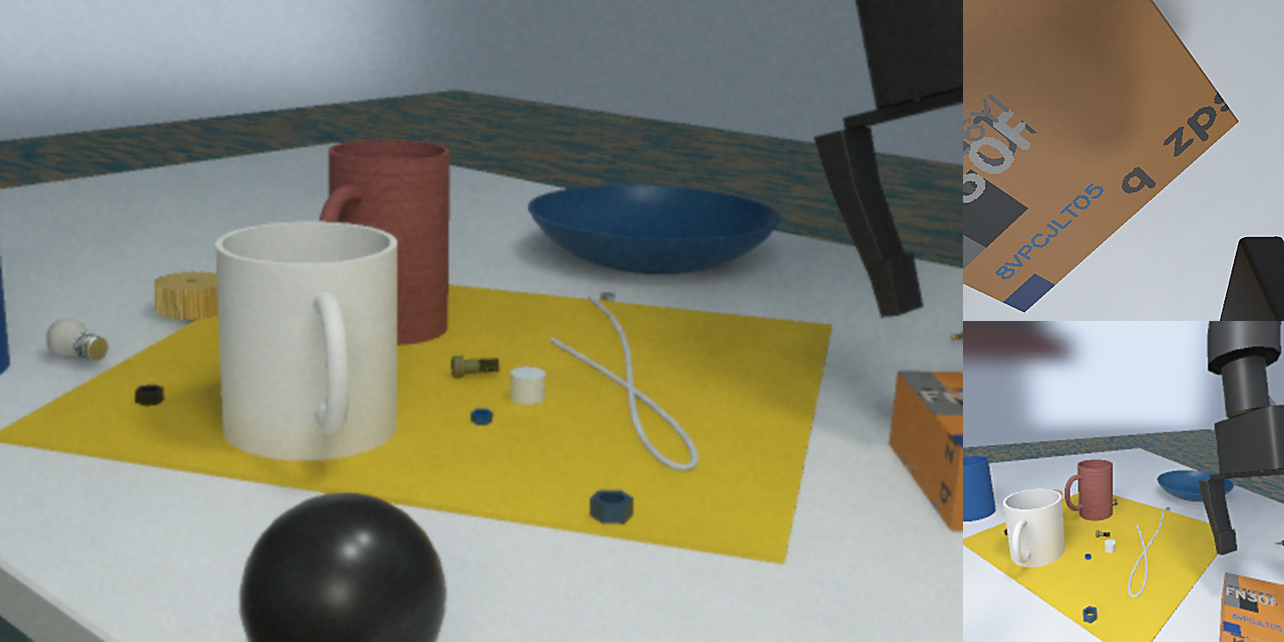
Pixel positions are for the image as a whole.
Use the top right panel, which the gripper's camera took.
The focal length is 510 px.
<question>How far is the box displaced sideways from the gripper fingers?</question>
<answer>I'd say 5 mm to the left.</answer>
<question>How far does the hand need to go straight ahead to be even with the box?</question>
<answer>About 46 mm.</answer>
